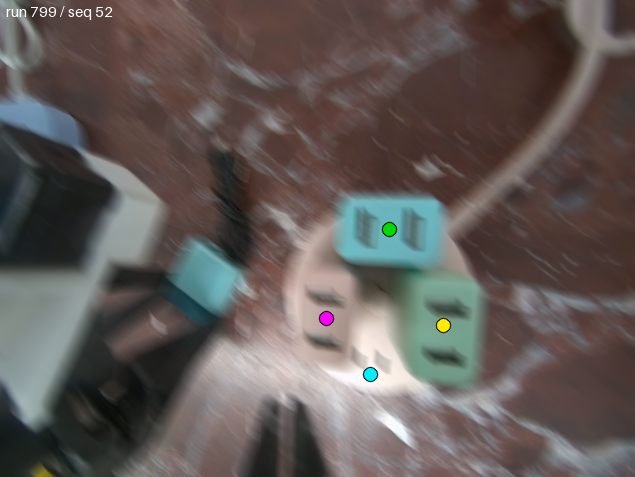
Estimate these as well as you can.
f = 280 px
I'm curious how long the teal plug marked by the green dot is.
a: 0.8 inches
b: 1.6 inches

b

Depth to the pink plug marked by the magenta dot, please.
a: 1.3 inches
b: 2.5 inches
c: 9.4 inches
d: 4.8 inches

d

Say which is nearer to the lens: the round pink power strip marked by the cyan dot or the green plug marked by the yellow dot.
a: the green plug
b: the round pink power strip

a

